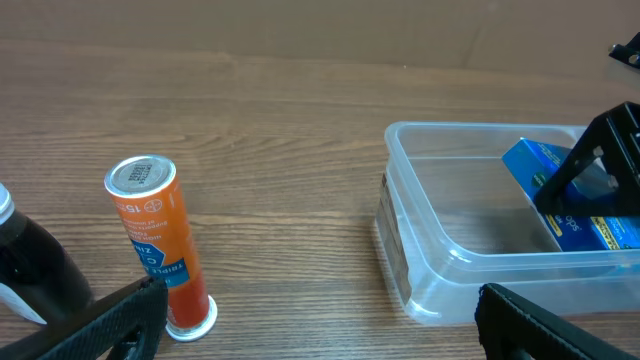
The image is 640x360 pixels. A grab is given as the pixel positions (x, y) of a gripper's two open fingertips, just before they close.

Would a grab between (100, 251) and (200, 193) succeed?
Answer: Yes

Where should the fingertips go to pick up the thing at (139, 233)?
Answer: [[97, 242], [209, 205]]

